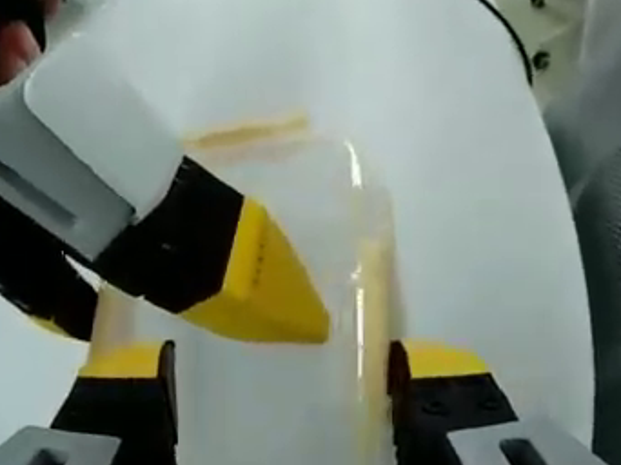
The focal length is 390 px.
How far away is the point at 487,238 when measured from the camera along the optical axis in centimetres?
18.6

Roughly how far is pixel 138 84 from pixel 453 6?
0.939ft

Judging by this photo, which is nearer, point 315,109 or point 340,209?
point 340,209

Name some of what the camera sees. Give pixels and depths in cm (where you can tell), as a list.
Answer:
- white table [284,35]: 28.3 cm
- clear plastic food container [276,427]

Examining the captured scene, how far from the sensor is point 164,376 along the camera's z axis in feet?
0.30

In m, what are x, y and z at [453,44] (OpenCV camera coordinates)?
(0.103, -0.126, 0.234)

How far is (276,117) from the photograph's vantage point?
25.2 cm

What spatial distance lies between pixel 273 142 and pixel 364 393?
0.16 m

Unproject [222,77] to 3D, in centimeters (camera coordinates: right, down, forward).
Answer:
(-7.0, -12.2, 28.3)

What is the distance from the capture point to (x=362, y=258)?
0.20 m

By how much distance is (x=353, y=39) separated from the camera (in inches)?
10.26

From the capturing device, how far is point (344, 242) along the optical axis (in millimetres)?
207

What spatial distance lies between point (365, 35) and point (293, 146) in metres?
0.11

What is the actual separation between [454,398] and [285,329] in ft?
0.14

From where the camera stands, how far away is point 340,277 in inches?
7.90

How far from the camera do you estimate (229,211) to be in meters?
0.08

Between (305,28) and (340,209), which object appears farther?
(305,28)

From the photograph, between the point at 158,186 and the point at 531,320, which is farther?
the point at 531,320
